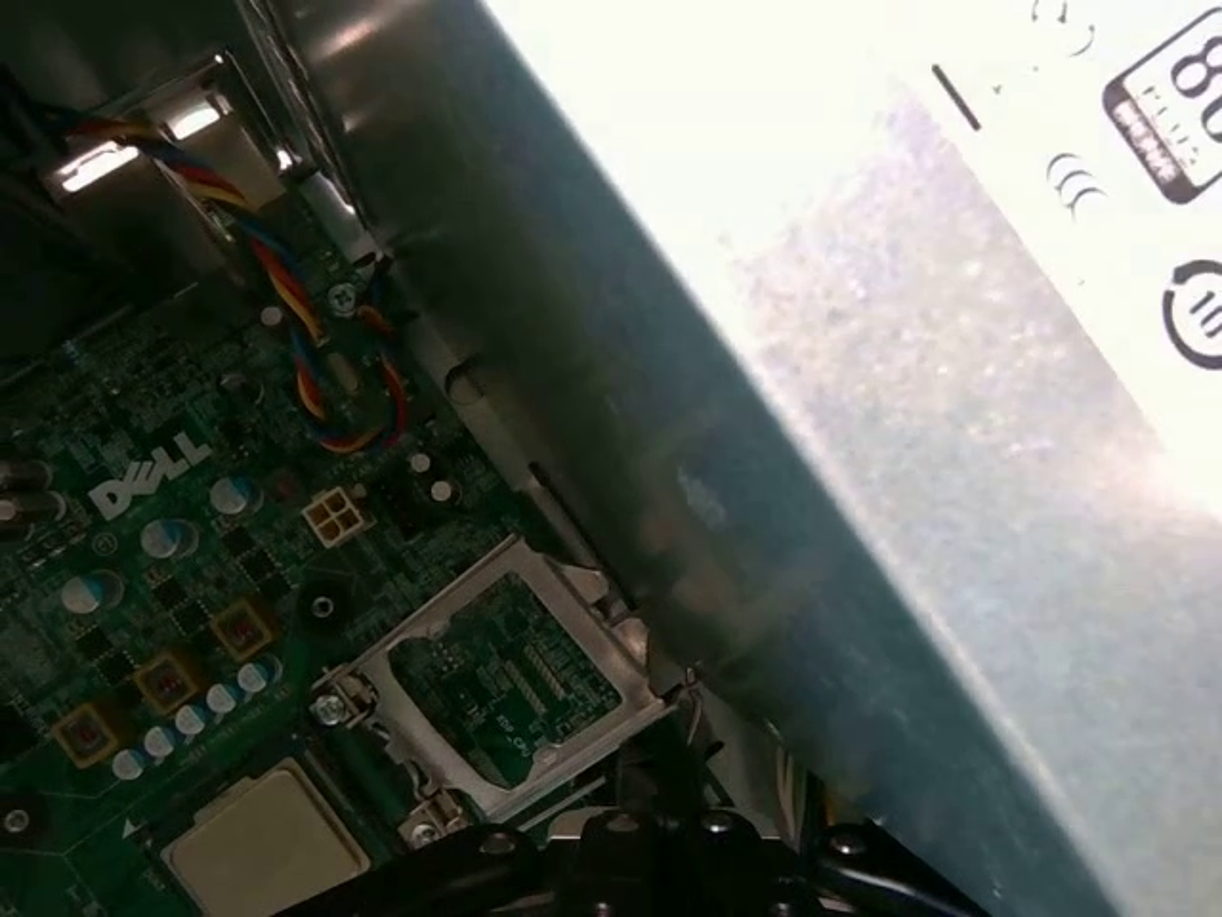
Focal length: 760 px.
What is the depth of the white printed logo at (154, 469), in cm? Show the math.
Actual span ≈ 2.4 cm
Edge pixels: (98, 507), (193, 445)
Span in pixels = √((193 − 98)² + (507 − 445)²) = 113 px
Distance = focal length × actual span / span in pixels = 760 × 2.4 / 113 = 16.1 cm
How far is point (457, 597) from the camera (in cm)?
17.7
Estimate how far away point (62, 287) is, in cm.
11.0
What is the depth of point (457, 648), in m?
0.18
